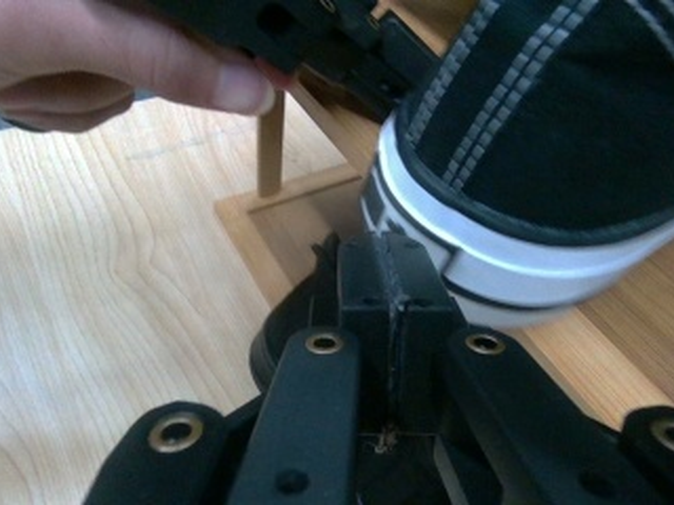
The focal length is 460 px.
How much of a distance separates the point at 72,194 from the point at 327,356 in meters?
0.37

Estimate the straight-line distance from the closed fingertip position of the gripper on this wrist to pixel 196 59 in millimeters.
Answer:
72

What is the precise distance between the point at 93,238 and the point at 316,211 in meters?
0.17

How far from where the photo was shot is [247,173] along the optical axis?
1.348 feet

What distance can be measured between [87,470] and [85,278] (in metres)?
0.13

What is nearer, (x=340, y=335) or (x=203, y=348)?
(x=340, y=335)

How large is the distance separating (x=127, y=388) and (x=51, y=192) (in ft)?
0.62

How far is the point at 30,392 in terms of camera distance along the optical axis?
0.27m

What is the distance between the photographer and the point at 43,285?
0.32 meters

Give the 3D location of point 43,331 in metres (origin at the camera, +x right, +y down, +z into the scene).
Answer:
(-0.191, 0.051, 0.294)

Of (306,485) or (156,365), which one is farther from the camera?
(156,365)

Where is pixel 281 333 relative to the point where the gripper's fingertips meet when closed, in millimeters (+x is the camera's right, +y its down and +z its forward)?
(-37, 37, 133)

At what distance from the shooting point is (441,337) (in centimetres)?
8.0

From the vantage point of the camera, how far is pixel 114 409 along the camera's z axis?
27.2 centimetres

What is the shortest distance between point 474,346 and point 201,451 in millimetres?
44

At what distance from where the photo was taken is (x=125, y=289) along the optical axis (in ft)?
1.06

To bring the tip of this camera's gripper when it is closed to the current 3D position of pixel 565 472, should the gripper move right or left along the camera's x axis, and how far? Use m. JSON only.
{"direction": "right", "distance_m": 0.017}

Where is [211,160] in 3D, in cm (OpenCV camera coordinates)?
(-11.4, -8.3, 41.4)

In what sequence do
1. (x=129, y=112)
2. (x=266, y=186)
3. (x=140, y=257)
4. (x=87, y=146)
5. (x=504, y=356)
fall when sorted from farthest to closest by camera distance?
(x=129, y=112)
(x=87, y=146)
(x=266, y=186)
(x=140, y=257)
(x=504, y=356)

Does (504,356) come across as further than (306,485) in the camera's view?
Yes

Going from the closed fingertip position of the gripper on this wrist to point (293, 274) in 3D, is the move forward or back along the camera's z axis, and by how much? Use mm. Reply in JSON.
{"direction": "forward", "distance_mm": 230}

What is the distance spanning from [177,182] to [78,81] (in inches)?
10.37

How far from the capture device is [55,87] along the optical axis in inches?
5.30

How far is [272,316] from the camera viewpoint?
258 mm

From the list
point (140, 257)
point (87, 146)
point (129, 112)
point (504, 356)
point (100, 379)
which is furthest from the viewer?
point (129, 112)

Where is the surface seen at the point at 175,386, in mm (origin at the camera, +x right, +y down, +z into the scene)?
(-101, 84, 285)

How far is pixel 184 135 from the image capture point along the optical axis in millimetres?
430
